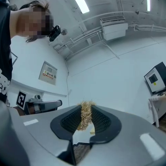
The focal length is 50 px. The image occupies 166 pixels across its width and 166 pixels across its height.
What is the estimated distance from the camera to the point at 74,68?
6.186ft

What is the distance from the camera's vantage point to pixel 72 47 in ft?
5.610

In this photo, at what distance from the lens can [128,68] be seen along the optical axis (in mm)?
1037

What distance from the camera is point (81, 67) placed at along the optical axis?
174.1 cm

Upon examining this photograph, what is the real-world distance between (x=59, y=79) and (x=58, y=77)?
0.182 feet

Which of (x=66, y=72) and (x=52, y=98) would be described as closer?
(x=52, y=98)

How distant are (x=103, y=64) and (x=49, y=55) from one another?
167.8 cm

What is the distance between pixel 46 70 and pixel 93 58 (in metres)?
1.477

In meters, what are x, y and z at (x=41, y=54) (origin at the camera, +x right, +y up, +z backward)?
(-1.132, 0.732, -1.067)

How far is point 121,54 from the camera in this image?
121.8 centimetres

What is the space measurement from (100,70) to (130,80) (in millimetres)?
837

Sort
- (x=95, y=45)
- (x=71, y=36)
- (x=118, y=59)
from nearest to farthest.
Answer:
(x=118, y=59)
(x=71, y=36)
(x=95, y=45)

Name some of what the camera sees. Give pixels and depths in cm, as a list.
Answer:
- scrubber (85, 117): 10.1 cm

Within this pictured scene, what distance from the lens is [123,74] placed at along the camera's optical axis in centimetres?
107.1

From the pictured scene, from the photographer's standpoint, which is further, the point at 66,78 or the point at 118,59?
the point at 66,78

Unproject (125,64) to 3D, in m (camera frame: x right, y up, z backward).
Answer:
(1.147, 0.500, -1.103)

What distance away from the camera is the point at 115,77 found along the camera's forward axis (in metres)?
1.140

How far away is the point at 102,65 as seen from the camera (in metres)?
1.412
